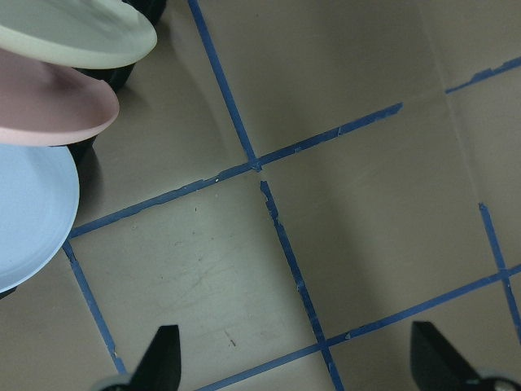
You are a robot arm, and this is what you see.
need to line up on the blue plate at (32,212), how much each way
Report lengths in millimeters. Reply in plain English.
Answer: The move is 271 millimetres left and 12 millimetres up.
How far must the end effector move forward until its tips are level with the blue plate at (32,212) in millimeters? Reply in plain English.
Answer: The blue plate at (32,212): 265 millimetres.
